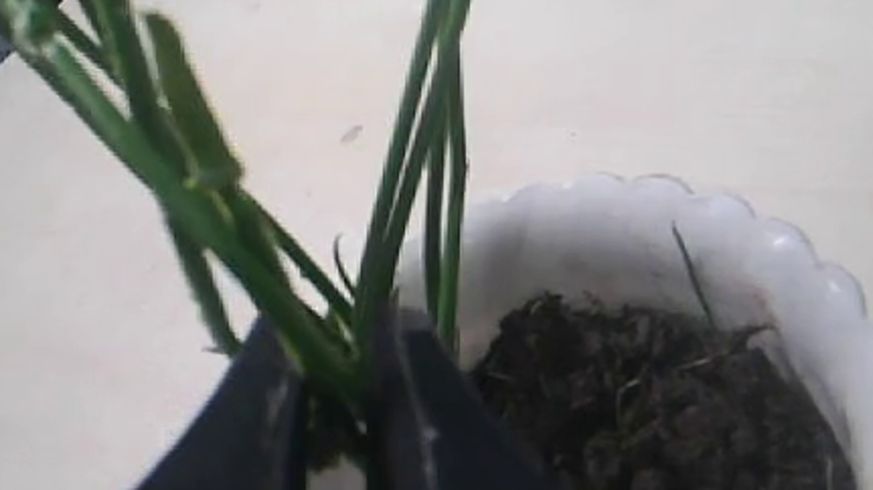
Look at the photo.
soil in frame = Yes.
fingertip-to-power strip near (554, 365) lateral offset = Not found.
